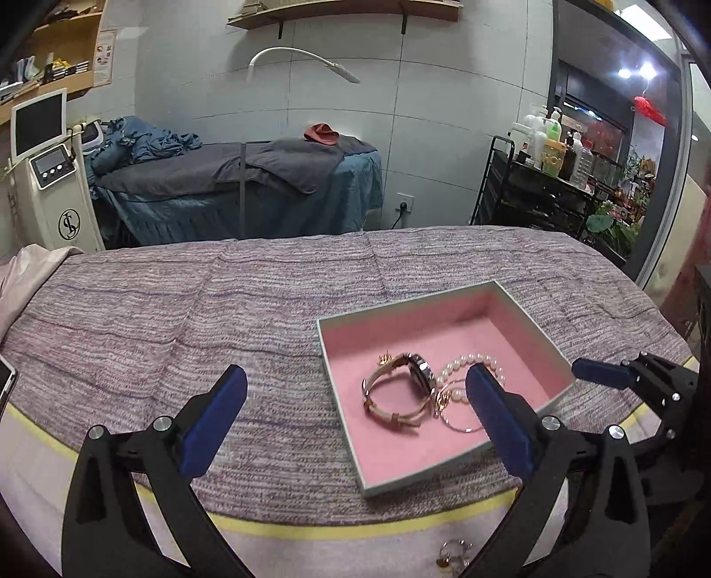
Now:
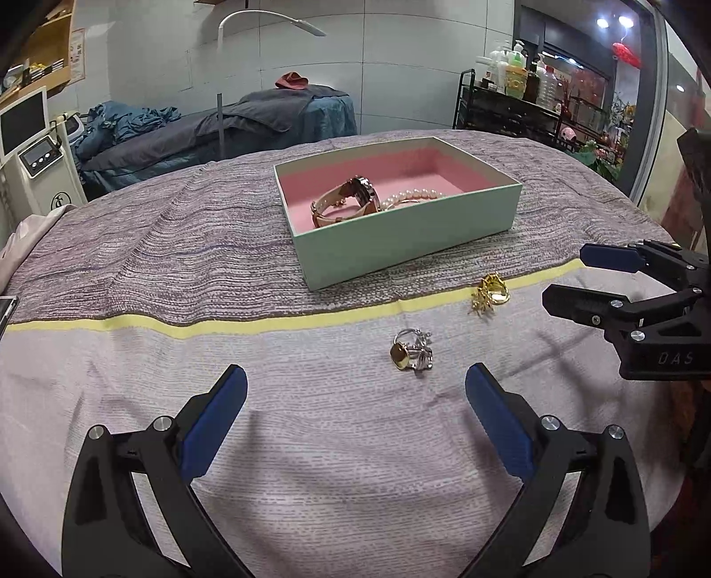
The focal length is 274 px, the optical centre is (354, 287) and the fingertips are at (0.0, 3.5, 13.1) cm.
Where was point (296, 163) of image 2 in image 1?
[342, 318]
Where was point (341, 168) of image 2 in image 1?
[392, 321]
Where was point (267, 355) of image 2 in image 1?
[327, 563]
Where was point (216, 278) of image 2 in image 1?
[261, 471]
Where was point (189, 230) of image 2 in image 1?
[212, 376]
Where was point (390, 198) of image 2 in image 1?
[444, 369]
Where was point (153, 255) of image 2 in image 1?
[175, 406]
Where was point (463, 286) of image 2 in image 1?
[505, 491]
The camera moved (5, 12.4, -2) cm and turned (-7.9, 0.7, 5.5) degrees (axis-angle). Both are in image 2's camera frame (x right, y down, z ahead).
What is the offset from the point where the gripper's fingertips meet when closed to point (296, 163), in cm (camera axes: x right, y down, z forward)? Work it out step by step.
Same point in image 1: (342, 318)
Lens distortion: too large to triangulate
Estimated depth ≈ 26.1 cm
Right of the camera ≈ -6.1 cm
Down from the camera ≈ -12.9 cm
From the fingertips = (right, down, depth) - fingertips = (-6.1, -12.9, 26.1) - (0.0, 3.5, 13.1) = (-6.1, -16.4, 13.0) cm
Between the fingers? no
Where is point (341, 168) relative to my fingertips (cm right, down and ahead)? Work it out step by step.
Same point in image 1: (392, 321)
Lens distortion: too large to triangulate
Estimated depth ≈ 28.1 cm
Right of the camera ≈ -1.4 cm
Down from the camera ≈ -13.1 cm
From the fingertips = (right, down, depth) - fingertips = (-1.4, -13.1, 28.1) - (0.0, 3.5, 13.1) = (-1.4, -16.6, 15.0) cm
Between the fingers? no
